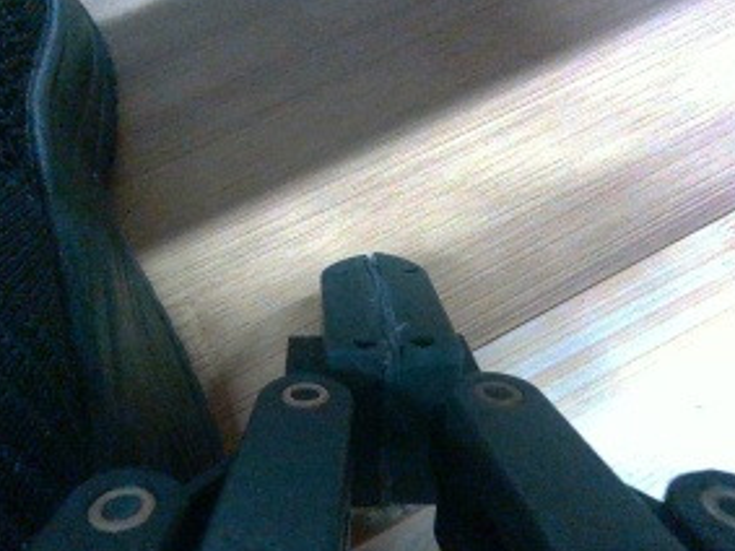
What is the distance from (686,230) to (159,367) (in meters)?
0.11

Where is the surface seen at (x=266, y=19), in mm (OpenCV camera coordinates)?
(-31, -78, 172)

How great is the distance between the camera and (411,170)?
13.9 centimetres

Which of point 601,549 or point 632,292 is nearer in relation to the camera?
point 601,549

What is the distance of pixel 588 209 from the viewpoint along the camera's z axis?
129 mm

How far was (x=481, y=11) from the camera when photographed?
16.6cm

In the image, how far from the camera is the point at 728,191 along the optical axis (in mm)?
130

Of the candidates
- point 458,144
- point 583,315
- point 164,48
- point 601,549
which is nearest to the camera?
point 601,549

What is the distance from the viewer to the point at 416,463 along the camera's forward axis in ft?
0.27

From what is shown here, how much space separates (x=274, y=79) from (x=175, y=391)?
0.10m

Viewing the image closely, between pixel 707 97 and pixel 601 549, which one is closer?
pixel 601 549

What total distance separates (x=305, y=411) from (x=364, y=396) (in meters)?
0.01

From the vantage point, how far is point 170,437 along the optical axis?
0.266 feet

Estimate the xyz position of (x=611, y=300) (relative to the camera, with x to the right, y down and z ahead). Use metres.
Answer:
(0.049, 0.005, 0.118)

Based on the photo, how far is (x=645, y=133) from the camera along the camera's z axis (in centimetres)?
13.9

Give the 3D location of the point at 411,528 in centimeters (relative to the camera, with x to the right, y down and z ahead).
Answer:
(0.7, 3.9, 8.6)

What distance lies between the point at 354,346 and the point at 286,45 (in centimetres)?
11.9

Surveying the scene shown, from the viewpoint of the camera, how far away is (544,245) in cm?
12.5

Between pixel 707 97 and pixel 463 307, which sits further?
pixel 707 97

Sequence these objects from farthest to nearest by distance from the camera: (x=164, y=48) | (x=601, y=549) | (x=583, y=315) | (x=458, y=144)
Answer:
(x=164, y=48) → (x=458, y=144) → (x=583, y=315) → (x=601, y=549)

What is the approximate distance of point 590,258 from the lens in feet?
0.40

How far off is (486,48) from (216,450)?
0.13 metres

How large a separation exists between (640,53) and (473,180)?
60 mm
